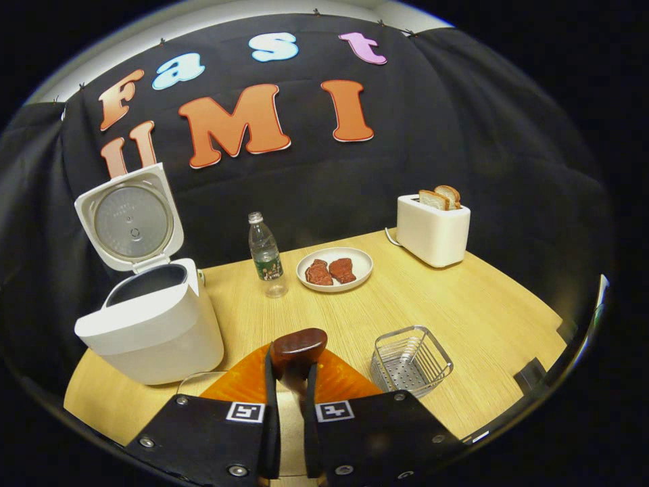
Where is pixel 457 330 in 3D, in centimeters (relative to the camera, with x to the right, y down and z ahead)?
(24.3, 16.7, 30.4)

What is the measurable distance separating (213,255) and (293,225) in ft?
1.124

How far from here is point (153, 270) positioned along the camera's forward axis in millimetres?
383

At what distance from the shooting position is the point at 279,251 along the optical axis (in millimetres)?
817

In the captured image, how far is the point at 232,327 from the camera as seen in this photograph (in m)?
0.402

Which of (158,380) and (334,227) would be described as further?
(334,227)

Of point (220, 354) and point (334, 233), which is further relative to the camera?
point (334, 233)

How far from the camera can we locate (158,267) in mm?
387

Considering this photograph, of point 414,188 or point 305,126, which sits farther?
point 414,188

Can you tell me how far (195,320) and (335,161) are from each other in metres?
0.696

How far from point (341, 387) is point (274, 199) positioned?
0.723m

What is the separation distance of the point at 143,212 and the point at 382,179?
78.0 centimetres

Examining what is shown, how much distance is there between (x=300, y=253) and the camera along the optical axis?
0.717 m

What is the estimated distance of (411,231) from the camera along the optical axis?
0.569 metres

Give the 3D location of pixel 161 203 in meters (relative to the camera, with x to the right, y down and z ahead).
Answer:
(-0.342, -0.103, 0.363)

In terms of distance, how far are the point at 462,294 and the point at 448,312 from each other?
2.92 inches

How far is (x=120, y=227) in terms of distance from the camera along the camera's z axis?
322 millimetres

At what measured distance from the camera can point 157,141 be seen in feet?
1.750

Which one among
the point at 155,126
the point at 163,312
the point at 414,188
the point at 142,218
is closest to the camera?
the point at 163,312

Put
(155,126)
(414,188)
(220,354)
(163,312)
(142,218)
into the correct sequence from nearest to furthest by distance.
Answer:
(163,312)
(220,354)
(142,218)
(155,126)
(414,188)

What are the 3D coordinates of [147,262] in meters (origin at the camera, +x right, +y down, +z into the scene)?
(-0.416, 0.051, 0.391)

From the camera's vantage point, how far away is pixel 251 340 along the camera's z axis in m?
0.360

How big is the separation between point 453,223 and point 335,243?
0.421 m
